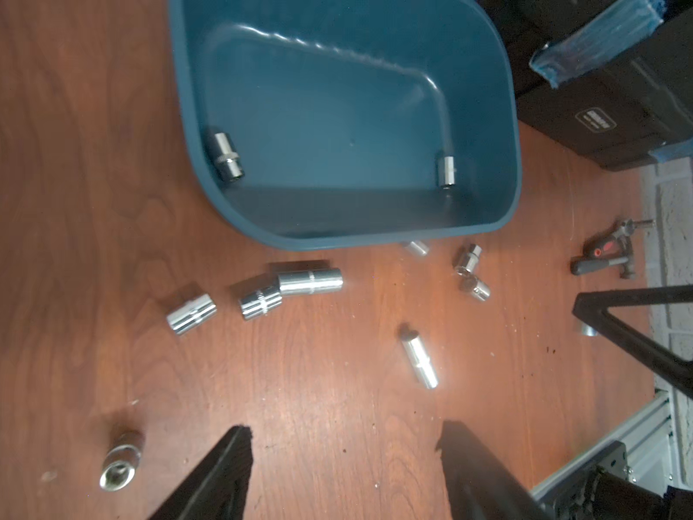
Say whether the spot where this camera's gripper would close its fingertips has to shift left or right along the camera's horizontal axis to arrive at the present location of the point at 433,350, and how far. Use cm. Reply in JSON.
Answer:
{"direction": "right", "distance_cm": 8.2}

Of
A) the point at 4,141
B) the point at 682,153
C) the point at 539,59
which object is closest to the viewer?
the point at 4,141

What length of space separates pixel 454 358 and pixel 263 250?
0.210 metres

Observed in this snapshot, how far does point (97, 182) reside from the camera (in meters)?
0.167

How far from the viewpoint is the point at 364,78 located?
25.0 centimetres

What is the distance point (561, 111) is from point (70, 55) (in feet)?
1.379

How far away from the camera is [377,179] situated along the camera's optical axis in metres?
0.250

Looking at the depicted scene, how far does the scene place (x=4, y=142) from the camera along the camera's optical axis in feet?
0.496

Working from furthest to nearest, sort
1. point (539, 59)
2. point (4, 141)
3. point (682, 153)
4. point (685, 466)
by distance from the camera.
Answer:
point (685, 466), point (682, 153), point (539, 59), point (4, 141)

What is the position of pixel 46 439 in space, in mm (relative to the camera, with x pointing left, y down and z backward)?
(155, 87, -151)

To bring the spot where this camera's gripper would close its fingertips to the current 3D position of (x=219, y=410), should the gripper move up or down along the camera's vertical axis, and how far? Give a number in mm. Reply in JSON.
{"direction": "down", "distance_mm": 40}

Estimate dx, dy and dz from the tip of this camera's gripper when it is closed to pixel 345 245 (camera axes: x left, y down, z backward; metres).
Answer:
(0.002, -0.059, -0.065)

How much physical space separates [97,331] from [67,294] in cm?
2.4

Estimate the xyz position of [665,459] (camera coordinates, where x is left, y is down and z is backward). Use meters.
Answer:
(-0.583, 0.342, -0.515)

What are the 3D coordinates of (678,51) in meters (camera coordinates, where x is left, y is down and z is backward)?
(-0.261, -0.153, -0.226)

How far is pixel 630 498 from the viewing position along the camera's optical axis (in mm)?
341

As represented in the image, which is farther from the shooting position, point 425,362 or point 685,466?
point 685,466

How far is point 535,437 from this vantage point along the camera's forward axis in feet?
1.128

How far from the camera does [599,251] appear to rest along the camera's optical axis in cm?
40.6

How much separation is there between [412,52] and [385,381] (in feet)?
0.884

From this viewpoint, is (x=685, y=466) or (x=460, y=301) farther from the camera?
(x=685, y=466)

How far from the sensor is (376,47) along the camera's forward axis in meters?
0.242

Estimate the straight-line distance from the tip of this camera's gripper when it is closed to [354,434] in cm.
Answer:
16.2

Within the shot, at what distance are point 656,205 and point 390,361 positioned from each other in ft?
2.079

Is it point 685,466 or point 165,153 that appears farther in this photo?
point 685,466

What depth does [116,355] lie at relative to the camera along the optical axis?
16.7 cm

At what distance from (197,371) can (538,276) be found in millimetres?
381
